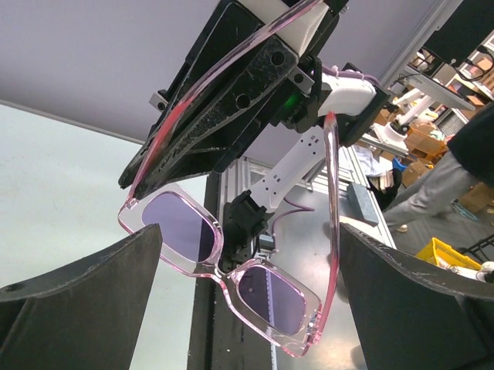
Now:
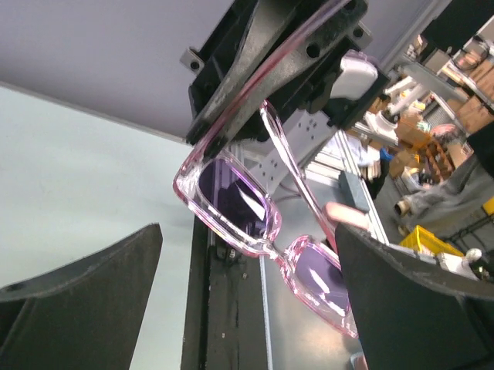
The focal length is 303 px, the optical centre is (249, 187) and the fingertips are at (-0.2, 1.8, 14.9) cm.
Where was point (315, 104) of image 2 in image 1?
[301, 124]
